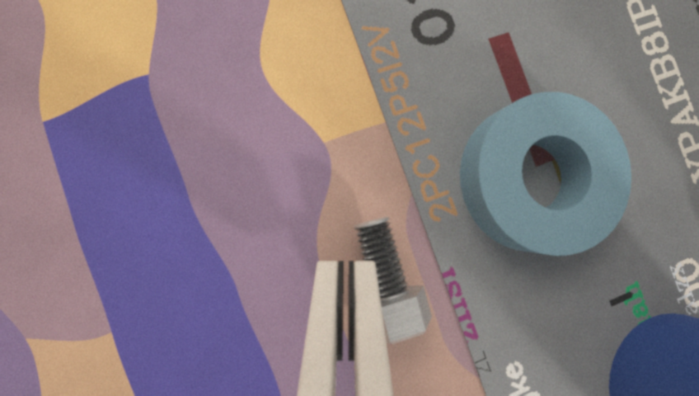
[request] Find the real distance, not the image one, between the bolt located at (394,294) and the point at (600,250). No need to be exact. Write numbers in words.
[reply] One hundred eight millimetres.
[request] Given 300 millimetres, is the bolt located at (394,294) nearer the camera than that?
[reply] Yes.
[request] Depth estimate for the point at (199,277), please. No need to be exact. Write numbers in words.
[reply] One hundred fifty-six millimetres.
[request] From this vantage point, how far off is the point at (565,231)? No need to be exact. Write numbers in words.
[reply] One hundred fifty-six millimetres.
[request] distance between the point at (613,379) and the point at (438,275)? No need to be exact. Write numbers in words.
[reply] Ninety-five millimetres.
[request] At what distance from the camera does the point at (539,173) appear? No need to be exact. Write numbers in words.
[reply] One hundred seventy-six millimetres.
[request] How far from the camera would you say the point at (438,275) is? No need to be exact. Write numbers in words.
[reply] One hundred sixty-nine millimetres.
